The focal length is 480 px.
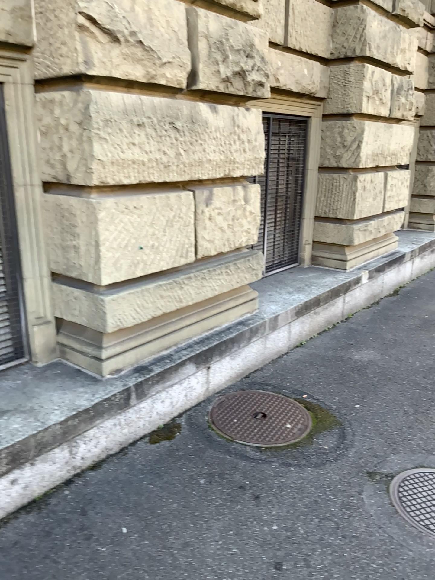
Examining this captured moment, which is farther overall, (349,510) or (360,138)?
(360,138)

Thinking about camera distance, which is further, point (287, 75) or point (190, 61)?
point (287, 75)

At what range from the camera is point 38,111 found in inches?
93.9

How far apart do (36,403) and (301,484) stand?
4.52 feet

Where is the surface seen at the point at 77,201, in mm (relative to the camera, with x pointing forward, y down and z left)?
(2412, -410, 698)

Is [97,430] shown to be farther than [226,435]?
No

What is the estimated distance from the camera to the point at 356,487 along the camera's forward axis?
2424 mm

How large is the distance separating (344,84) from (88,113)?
330 centimetres

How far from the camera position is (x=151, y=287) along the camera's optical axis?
9.30 ft

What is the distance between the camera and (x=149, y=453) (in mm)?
2598

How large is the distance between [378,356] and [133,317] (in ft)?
7.21

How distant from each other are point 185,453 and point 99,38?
214 cm

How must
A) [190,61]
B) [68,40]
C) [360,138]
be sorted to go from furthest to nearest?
[360,138] > [190,61] > [68,40]

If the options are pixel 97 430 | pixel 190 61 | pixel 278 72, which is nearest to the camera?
pixel 97 430

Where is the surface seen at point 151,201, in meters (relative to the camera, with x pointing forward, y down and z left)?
(2.72, -0.46, 0.36)

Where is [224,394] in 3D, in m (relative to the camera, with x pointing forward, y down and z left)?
(3.31, 0.76, -0.05)

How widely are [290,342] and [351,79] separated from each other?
2.69 meters

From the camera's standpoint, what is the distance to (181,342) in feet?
10.4

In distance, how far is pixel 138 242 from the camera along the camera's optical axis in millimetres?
2707

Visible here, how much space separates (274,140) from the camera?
480cm

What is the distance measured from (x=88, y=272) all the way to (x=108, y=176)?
501 millimetres

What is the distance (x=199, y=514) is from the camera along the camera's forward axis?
2.19 metres

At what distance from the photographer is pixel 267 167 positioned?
4.83 meters
